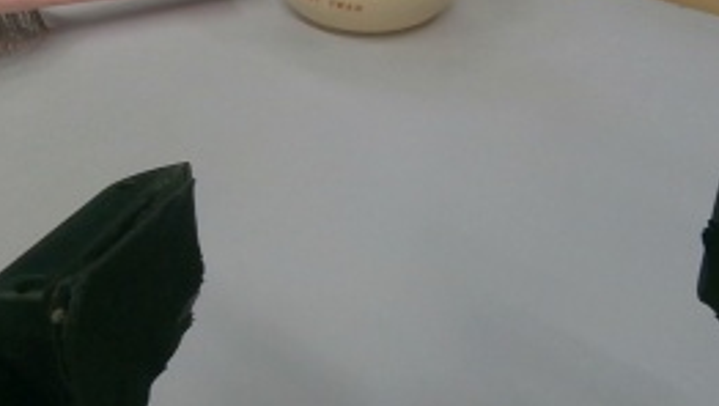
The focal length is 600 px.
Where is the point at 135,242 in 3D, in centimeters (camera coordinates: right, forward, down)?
(-2.7, 7.4, 0.5)

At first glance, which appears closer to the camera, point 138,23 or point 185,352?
point 185,352

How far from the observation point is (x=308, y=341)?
0.615 ft

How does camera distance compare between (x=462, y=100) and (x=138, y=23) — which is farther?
(x=138, y=23)

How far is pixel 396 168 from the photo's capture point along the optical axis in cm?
24.5

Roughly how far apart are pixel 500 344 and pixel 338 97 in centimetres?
14.3

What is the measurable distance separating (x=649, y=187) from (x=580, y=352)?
90 millimetres

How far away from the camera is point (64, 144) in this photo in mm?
254

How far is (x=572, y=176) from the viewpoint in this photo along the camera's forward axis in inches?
9.54

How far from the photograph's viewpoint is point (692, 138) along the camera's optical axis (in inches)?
10.33

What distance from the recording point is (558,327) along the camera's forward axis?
19.1cm

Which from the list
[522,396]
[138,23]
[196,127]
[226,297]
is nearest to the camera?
[522,396]

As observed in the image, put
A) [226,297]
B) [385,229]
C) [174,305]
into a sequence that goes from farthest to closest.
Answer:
[385,229] > [226,297] > [174,305]

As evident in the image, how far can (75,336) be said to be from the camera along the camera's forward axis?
2.48 inches

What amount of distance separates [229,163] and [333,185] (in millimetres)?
45

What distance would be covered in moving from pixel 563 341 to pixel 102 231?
155 mm

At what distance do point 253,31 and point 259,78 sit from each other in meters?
0.048

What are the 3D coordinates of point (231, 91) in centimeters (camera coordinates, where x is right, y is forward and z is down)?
(-6.0, 28.3, -5.3)

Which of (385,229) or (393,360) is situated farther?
(385,229)

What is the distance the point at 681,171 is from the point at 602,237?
60 millimetres

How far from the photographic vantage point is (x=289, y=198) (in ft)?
0.762

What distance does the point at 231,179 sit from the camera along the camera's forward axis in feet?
0.786

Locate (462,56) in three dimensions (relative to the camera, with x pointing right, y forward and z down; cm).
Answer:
(5.5, 31.0, -7.8)
